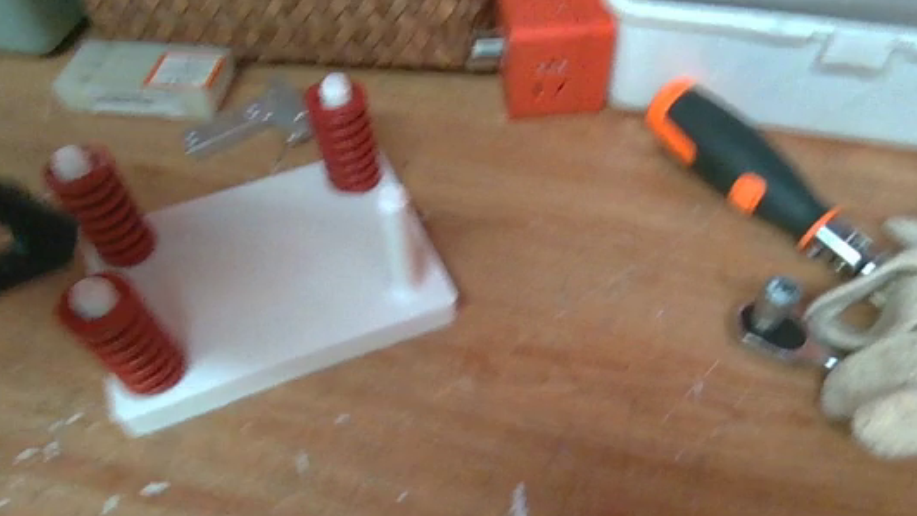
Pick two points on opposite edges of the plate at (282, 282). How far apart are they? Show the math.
Physical size ≈ 13.9 cm
Edges: (57, 308), (401, 183)
Size in pixels = √((401 - 57)² + (308 - 183)²) = 366 px
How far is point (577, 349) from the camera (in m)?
0.322
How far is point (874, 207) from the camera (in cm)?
37.0
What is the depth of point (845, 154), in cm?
39.3
